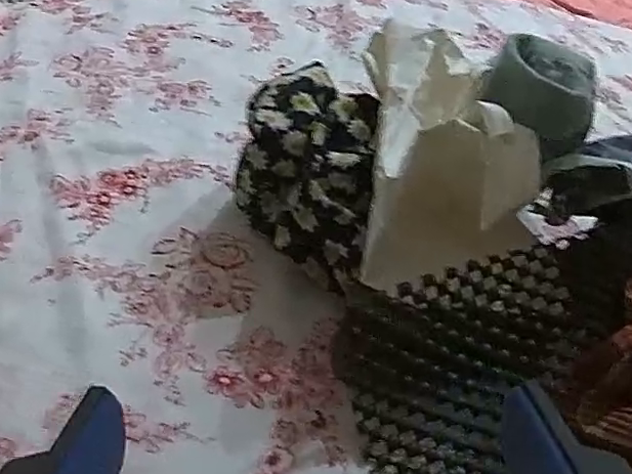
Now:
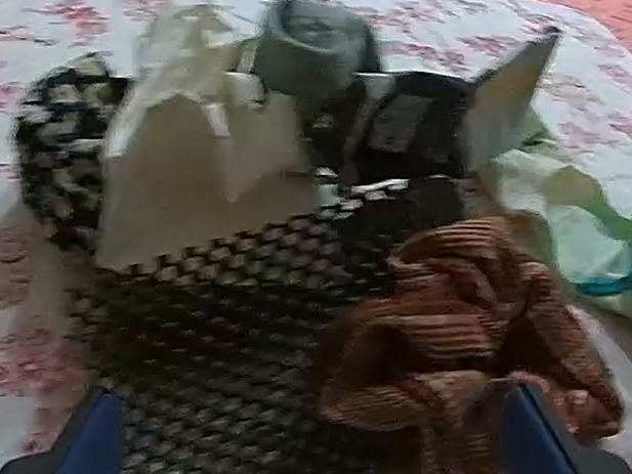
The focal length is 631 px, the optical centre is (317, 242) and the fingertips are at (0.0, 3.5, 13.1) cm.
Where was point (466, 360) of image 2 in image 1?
out of view
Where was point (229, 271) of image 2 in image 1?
[481, 294]
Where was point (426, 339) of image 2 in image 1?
out of view
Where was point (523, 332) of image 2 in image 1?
out of view
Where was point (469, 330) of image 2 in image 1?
out of view
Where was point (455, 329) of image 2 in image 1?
out of view
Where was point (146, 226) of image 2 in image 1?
[403, 245]
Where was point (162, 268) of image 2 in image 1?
[426, 287]
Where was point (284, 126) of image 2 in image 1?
[529, 159]
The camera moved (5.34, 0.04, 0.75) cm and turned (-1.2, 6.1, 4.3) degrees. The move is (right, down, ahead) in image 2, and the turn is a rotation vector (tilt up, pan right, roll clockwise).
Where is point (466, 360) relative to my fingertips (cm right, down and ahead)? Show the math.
Match in image 1: out of view, so can't triangulate
Depth by eye ≈ 15.4 cm
Right of the camera = (x − centre x) × depth ÷ focal length = (466 − 317) × 15.4 ÷ 631 = 3.6 cm
Down from the camera = (y − centre y) × depth ÷ focal length = (360 − 242) × 15.4 ÷ 631 = 2.9 cm
Offset = (right, down, depth) − fingertips = (3.6, 2.9, 15.4) − (0.0, 3.5, 13.1) = (3.6, -0.6, 2.3) cm
Would closing now pinch that exact spot? no
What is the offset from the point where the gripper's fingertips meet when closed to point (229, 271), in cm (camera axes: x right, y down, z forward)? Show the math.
Match in image 1: (481, 294)
Lens distortion: small
Corrected for the turn = (481, 294) rotated by (1.2, -6.1, -4.3) degrees = (414, 270)
Shift in x = 414 − 229 = 185 px
Pixels from centre = 414 − 317 = 97 px
Depth = (focal length × move right − pixels from centre × move ahead) ÷ shift = (631 × 5.34 − 97 × 0.75) ÷ 185 = (3369.54 − 72.75) ÷ 185 = 3296.79 ÷ 185 = 17.8 cm
Right of the camera = (x − centre x) × depth ÷ focal length = (229 − 317) × 17.8 ÷ 631 = -2.5 cm
Down from the camera = (y − centre y) × depth ÷ focal length = (271 − 242) × 17.8 ÷ 631 = 0.8 cm
Offset = (right, down, depth) − fingertips = (-2.5, 0.8, 17.8) − (0.0, 3.5, 13.1) = (-2.5, -2.7, 4.7) cm
Would closing now pinch that exact spot? no
